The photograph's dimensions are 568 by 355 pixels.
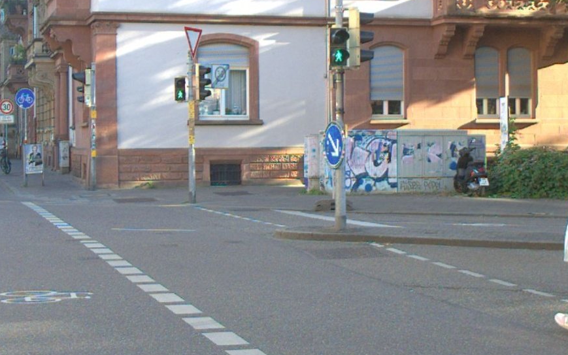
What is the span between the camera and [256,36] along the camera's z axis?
1245 inches

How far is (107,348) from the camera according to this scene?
764 centimetres

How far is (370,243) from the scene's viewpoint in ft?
49.1

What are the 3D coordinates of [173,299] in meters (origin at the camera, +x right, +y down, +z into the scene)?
(-1.03, 1.09, 9.89)

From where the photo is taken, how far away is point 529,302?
395 inches

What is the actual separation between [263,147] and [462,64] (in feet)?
22.8

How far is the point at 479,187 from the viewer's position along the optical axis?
1054 inches

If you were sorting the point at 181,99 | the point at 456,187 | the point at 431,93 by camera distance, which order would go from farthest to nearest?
1. the point at 431,93
2. the point at 456,187
3. the point at 181,99

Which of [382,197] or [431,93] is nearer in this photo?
[382,197]

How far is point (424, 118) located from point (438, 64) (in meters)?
1.66

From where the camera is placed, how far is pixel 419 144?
28.4 metres

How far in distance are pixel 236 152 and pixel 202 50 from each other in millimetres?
3061

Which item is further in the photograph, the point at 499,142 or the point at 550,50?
the point at 550,50

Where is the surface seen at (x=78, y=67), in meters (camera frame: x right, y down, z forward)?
(-6.69, -3.42, 34.04)

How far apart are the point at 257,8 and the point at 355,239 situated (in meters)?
17.4

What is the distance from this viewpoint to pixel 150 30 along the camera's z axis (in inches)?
1207

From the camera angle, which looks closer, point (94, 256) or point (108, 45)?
point (94, 256)

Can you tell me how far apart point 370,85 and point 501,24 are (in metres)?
4.69

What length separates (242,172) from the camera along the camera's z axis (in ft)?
104

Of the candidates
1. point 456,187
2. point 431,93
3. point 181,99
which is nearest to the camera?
point 181,99

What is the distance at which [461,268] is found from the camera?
1232 cm

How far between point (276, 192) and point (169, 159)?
13.4ft

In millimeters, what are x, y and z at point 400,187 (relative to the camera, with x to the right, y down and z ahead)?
(3114, 237, 28341)
